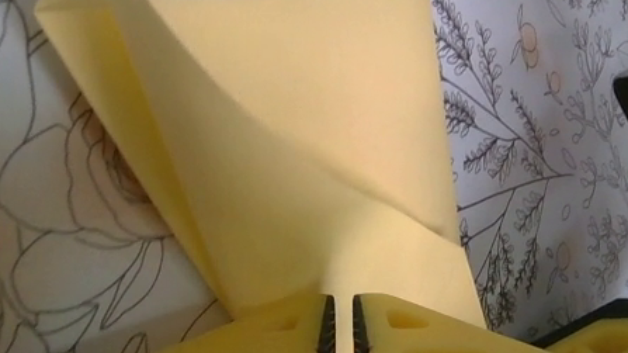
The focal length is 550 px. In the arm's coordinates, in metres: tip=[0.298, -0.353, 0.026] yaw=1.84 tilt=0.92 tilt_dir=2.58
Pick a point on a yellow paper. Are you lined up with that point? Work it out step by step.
Yellow paper: pixel (274, 120)
Where the gripper would land if it went straight down: (306, 308)
Offset right in the picture ≈ -0.009 m
Offset up in the picture ≈ 0.034 m
Picture right, in the arm's axes = (cos(yaw), sin(yaw)) = (cos(1.84), sin(1.84)) = (-0.266, 0.964)
Picture up, in the arm's axes = (-sin(yaw), cos(yaw)) = (-0.964, -0.266)
Move = offset right × picture right + offset up × picture up = -0.009 × (-0.266, 0.964) + 0.034 × (-0.964, -0.266) = (-0.030, -0.018) m
Target = tip + move = (0.298, -0.353) + (-0.030, -0.018) = (0.268, -0.371) m
Distance to move = √((-0.030)² + (-0.018)²) = 0.035 m
Lined up (within 0.02 m)? 0.035 ≥ 0.02, so no
